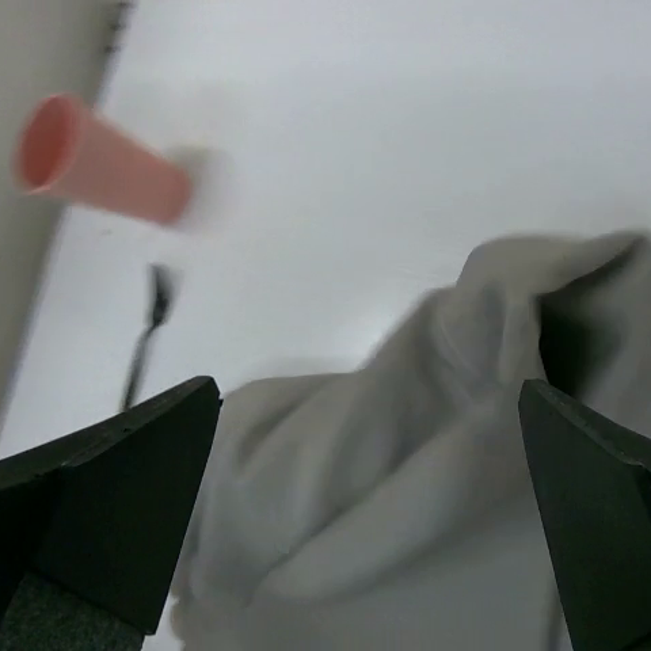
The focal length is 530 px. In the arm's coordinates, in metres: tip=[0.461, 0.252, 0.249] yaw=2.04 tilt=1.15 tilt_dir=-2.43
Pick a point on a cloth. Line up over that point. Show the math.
Cloth: pixel (486, 448)
Going straight down, the gripper lands at: (544, 418)
Error right in the image ~ -0.026 m
Error up in the image ~ -0.018 m
Image right, in the arm's axes = (cos(yaw), sin(yaw)) = (cos(2.04), sin(2.04)) = (-0.452, 0.892)
Image up, in the arm's axes = (-sin(yaw), cos(yaw)) = (-0.892, -0.452)
Move = error right * image right + error up * image up = -0.026 * (-0.452, 0.892) + (-0.018) * (-0.892, -0.452) = (0.028, -0.015) m
New position = tip + move = (0.461, 0.252) + (0.028, -0.015) = (0.489, 0.237) m
Length of the move = sqrt(0.028**2 + (-0.015)**2) = 0.032 m
Lined up before the move (within 0.02 m)? 0.032 >= 0.02, so no
